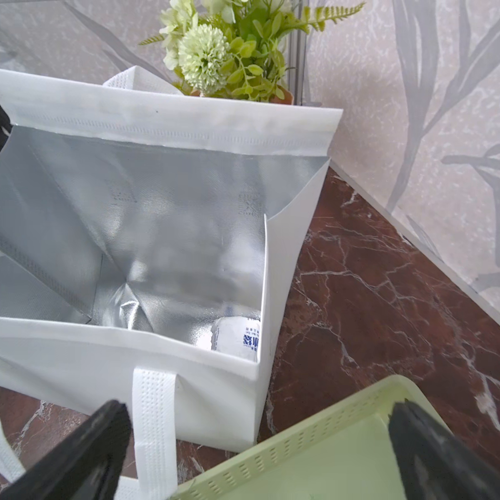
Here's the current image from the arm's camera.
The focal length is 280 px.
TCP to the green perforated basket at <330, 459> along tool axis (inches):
4.6
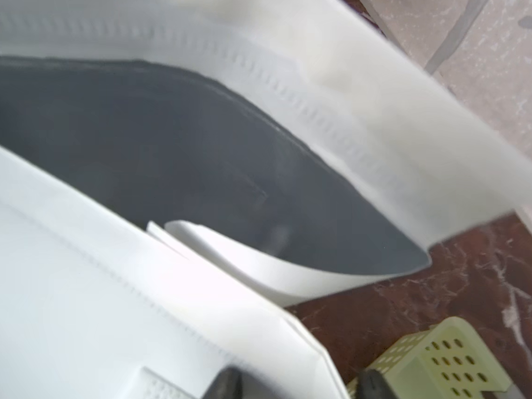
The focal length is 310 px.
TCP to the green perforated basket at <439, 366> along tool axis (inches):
5.7
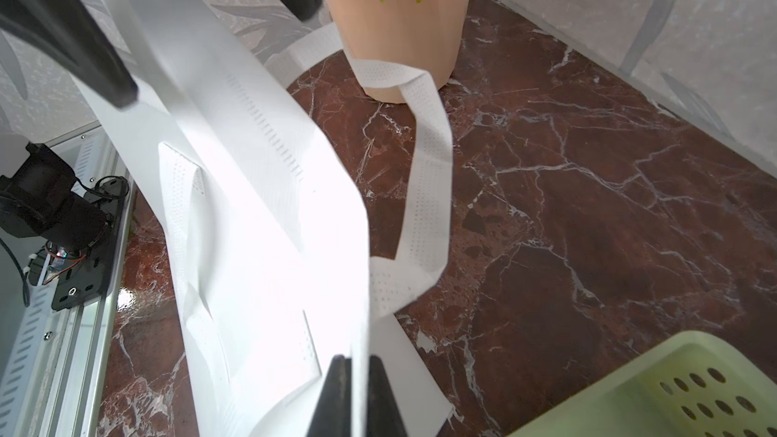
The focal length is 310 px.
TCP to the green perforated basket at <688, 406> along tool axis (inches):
2.5
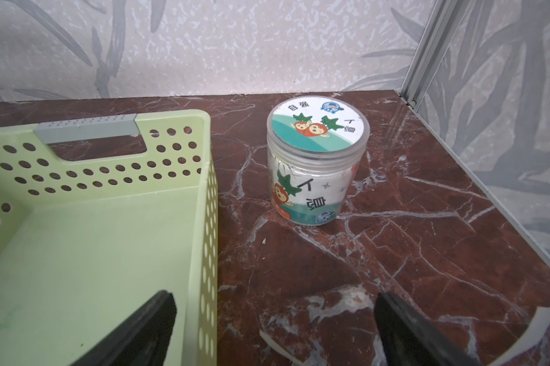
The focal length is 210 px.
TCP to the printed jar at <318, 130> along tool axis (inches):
4.1
